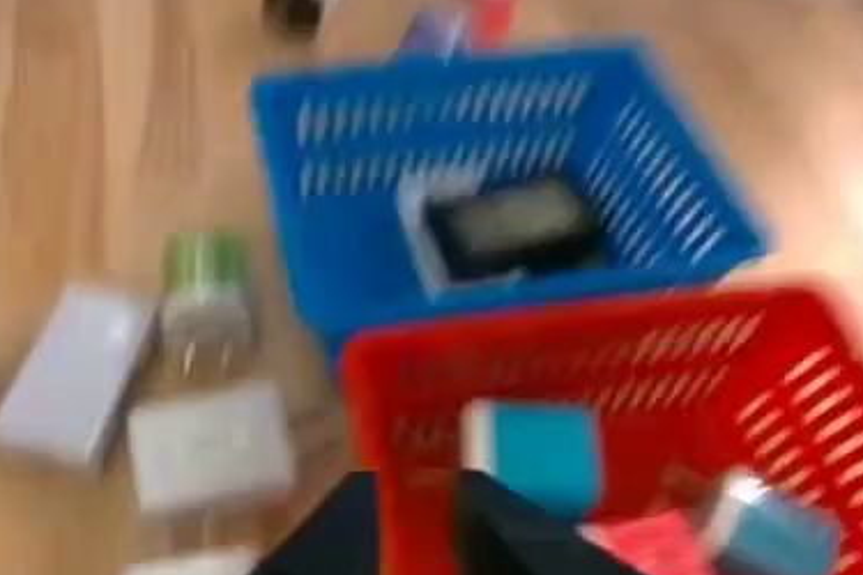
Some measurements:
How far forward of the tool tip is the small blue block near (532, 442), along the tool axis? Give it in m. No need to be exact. About 0.10 m.
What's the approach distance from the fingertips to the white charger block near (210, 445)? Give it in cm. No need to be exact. About 11 cm.
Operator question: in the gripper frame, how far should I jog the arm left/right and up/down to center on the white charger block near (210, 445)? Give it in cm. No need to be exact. 6 cm to the left, 4 cm down.
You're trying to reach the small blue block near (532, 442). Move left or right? Right.
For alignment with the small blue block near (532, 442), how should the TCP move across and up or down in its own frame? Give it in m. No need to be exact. 0.04 m to the right, 0.04 m down.
